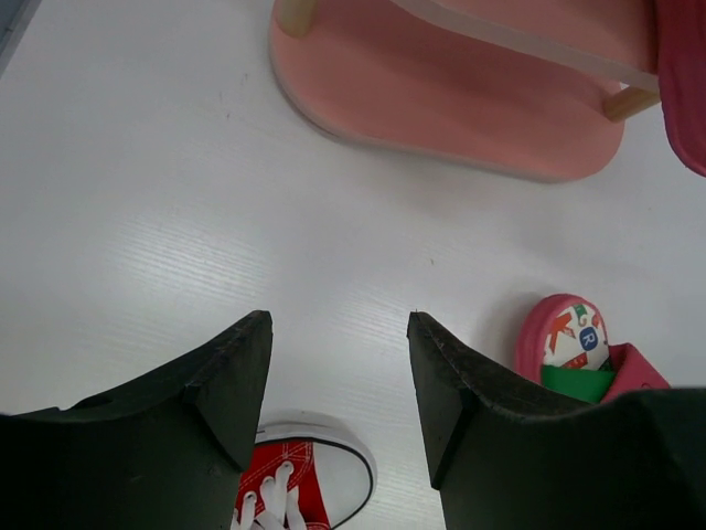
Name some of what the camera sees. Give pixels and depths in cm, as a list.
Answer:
- held flip-flop (576, 346): 39.9 cm

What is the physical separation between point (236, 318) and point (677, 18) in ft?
1.174

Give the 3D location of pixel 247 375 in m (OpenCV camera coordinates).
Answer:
(-0.030, 0.029, 0.121)

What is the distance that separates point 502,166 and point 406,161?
0.322 feet

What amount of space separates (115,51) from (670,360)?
655mm

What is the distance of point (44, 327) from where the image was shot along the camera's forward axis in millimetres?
318

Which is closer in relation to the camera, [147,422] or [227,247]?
[147,422]

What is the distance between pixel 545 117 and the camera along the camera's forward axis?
0.446 metres

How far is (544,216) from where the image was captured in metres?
0.468

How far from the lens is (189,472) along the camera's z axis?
7.9cm

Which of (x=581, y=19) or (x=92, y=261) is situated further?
(x=92, y=261)

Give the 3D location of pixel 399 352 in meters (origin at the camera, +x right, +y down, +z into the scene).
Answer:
(0.041, 0.076, 0.401)

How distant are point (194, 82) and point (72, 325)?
0.222 m

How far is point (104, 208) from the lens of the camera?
0.339m

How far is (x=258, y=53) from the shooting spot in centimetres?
38.9

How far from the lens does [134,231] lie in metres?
0.343

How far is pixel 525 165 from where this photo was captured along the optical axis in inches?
17.19

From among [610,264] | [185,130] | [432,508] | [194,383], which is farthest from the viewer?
[610,264]
